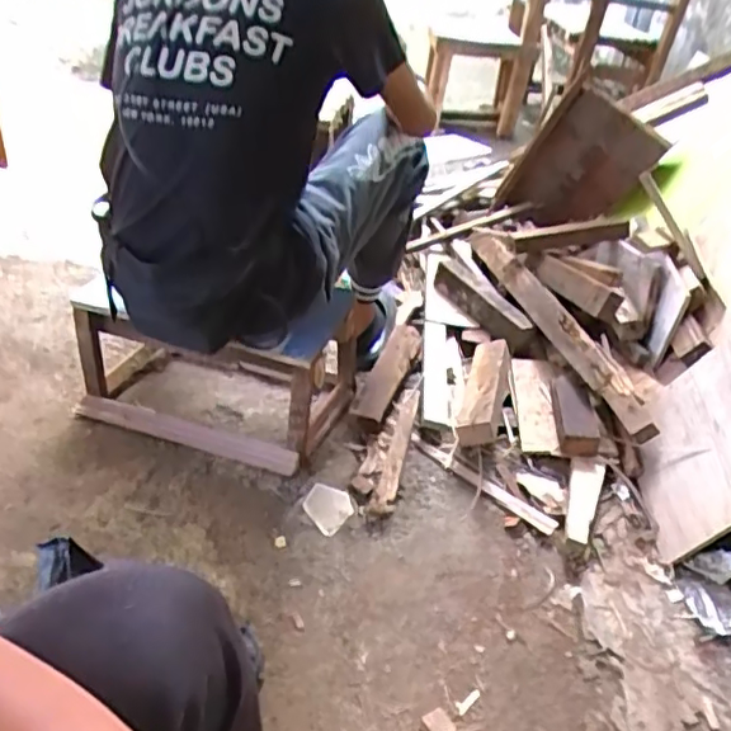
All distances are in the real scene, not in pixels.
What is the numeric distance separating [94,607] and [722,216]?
5.515ft

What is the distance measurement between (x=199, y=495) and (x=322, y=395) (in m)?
0.329

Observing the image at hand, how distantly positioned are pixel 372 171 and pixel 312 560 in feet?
2.061

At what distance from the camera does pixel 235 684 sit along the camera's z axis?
1.196ft

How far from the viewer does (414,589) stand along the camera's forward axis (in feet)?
3.369

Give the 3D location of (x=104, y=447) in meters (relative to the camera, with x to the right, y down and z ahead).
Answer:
(-0.449, 0.141, 1.218)

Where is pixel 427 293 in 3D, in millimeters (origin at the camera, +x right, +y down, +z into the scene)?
(148, -172, 1702)

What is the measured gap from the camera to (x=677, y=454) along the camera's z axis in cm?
120.9

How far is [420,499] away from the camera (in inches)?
47.53

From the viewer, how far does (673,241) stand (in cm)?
150.9

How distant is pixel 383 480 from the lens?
1.189 m

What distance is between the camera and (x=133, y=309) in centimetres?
101.3

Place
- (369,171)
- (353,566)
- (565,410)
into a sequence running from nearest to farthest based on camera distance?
(353,566)
(369,171)
(565,410)

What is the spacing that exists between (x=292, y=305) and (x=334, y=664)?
0.501 m

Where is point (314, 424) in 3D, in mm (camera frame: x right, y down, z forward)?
(-95, 109, 1311)

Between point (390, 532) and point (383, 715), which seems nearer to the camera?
point (383, 715)

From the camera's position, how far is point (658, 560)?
1111 mm

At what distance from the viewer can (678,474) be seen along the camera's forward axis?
1.184 meters

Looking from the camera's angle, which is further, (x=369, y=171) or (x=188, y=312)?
(x=369, y=171)

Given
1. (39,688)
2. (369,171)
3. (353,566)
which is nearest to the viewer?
(39,688)

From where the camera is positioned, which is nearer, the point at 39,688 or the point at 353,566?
the point at 39,688

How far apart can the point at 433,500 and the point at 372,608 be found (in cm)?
26.1

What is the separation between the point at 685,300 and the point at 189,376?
1012 mm
